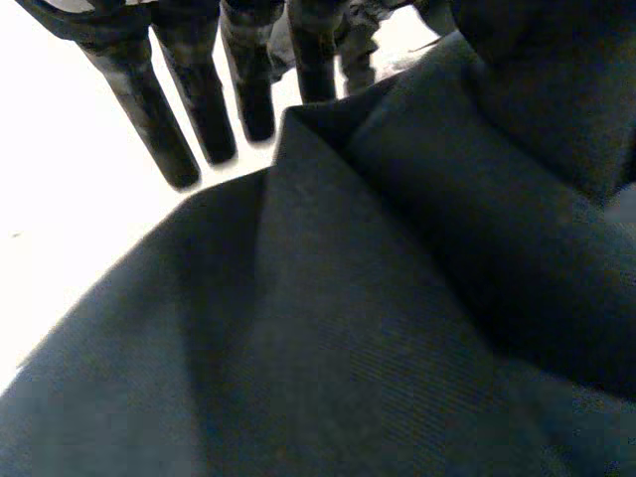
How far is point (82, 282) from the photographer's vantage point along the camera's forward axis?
648 millimetres

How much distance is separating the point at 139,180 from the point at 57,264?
0.207 metres

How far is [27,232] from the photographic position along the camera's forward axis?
601mm

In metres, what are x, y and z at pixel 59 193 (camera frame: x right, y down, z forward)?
(-0.428, -0.080, 0.638)

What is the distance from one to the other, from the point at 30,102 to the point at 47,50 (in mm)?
101

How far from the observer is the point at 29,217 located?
0.605 m

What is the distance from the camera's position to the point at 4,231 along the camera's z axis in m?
0.581

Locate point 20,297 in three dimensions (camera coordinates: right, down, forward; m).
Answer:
(-0.453, 0.085, 0.587)

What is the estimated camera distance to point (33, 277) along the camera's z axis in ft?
1.970

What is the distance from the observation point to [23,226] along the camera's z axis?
0.599 metres

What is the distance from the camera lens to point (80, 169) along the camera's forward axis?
66.6cm

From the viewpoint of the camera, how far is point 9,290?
578 mm

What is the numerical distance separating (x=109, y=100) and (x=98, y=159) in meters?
0.115

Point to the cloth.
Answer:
[348, 328]
